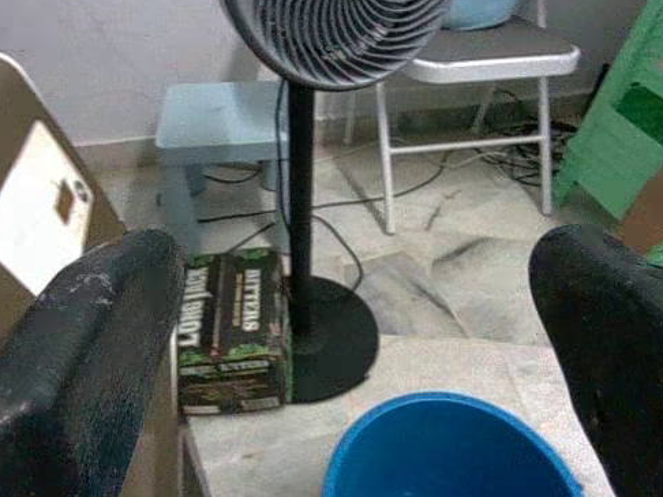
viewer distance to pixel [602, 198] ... 122.7 cm
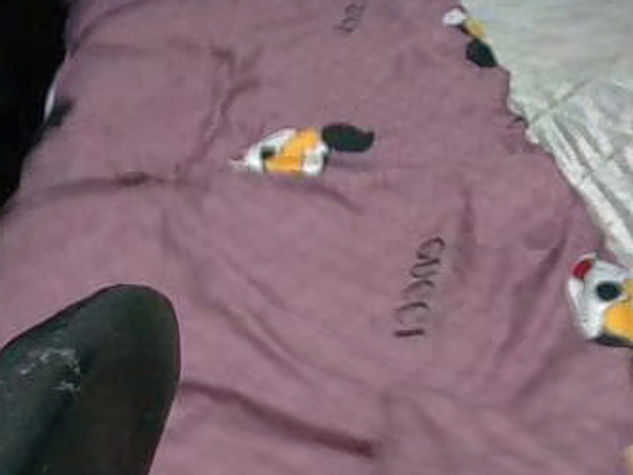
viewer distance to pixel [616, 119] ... 76.0 cm
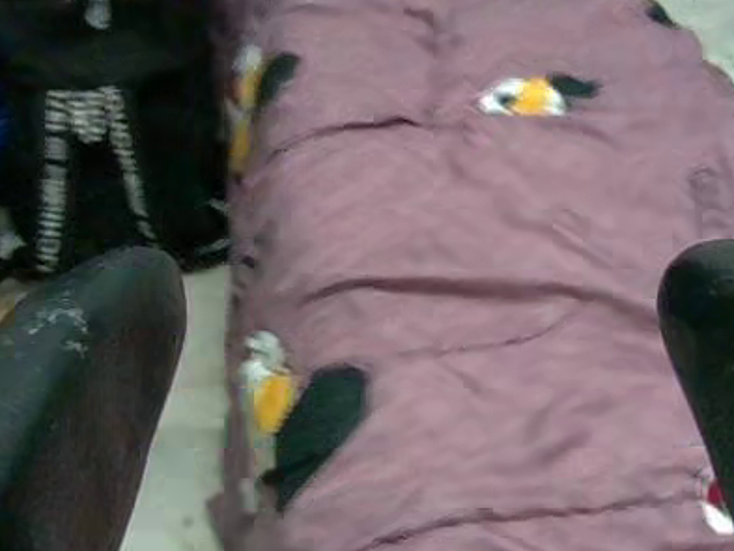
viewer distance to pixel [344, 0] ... 89.0 cm
